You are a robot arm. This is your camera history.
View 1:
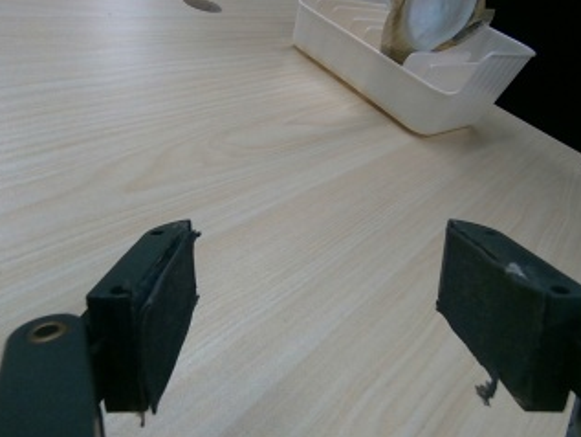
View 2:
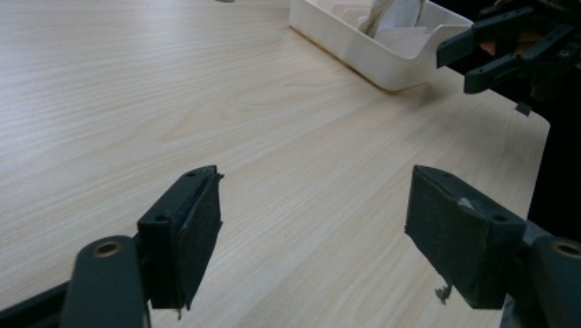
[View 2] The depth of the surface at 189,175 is 9.0 centimetres.
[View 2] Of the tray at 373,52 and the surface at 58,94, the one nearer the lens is the surface at 58,94.
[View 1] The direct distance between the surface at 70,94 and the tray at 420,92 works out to 28.6 centimetres.
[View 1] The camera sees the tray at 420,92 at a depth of 36.0 centimetres.
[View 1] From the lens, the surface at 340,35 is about 40.2 centimetres away.
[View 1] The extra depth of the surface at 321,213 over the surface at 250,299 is 6.5 centimetres.
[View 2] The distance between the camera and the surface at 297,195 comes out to 21.3 centimetres.
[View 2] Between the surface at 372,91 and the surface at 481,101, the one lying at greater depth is the surface at 481,101.
